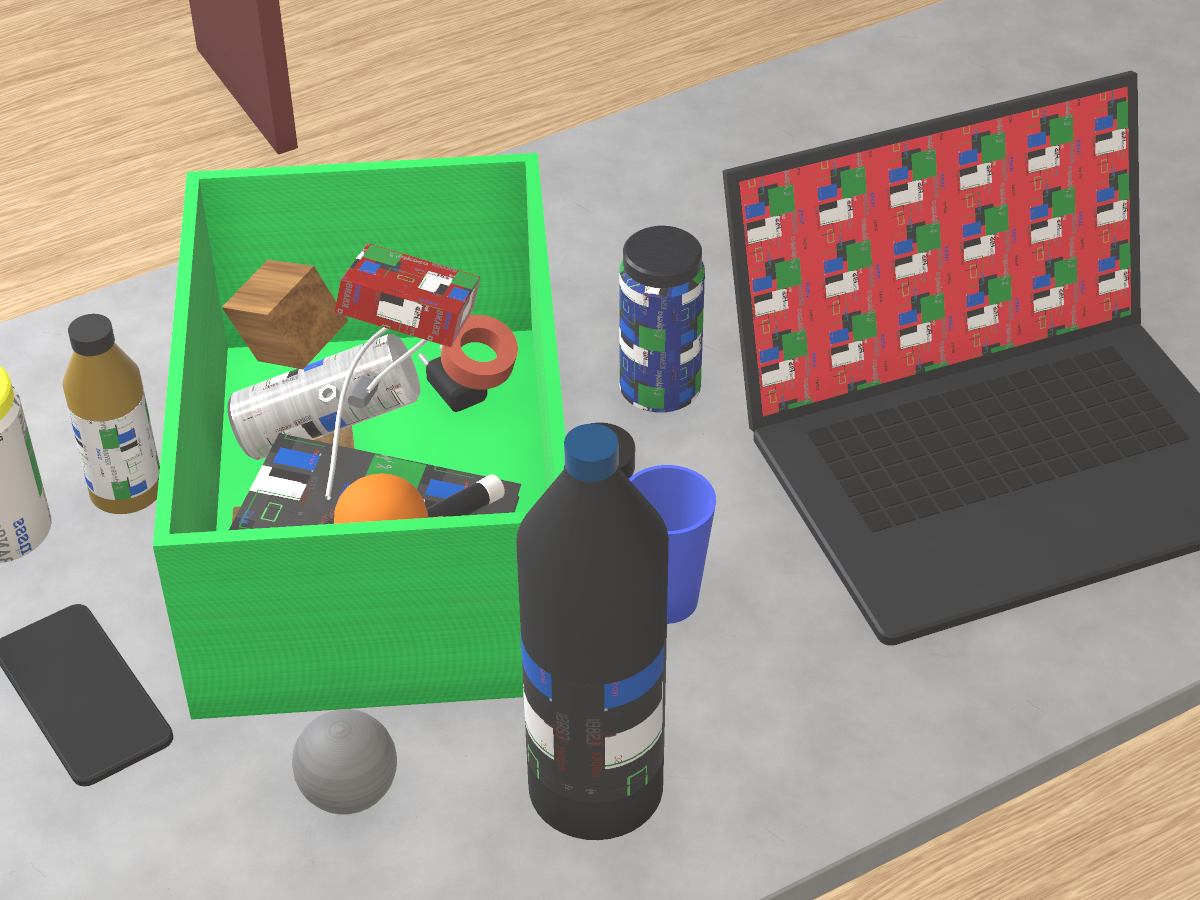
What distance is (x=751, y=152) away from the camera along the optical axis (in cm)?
190.2

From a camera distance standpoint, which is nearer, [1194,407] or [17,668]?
[17,668]

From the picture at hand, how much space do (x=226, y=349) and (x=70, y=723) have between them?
1.234ft

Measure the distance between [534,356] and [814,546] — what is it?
0.937 feet

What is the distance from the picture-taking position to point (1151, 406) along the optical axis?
1.649 meters

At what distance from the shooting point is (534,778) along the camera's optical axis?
1377 millimetres

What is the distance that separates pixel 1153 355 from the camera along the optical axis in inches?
66.60

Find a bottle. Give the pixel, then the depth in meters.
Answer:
(110, 419), 1.528 meters

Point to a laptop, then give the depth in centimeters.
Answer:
[965,357], 167.5 centimeters

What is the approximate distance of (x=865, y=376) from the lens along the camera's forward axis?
1.650 m

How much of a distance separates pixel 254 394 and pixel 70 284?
132.1 centimetres

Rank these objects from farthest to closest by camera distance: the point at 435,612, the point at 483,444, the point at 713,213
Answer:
the point at 713,213 → the point at 483,444 → the point at 435,612

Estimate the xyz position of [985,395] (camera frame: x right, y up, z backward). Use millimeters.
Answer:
(294, 42, -1659)

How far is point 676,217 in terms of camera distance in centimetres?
183.8

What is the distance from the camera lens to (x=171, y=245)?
2.872 metres

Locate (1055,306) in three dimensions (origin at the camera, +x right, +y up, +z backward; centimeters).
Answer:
(35.3, 11.1, -168.5)

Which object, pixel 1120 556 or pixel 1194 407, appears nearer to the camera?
pixel 1120 556

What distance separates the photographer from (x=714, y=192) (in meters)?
1.862

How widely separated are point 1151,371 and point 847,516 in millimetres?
291
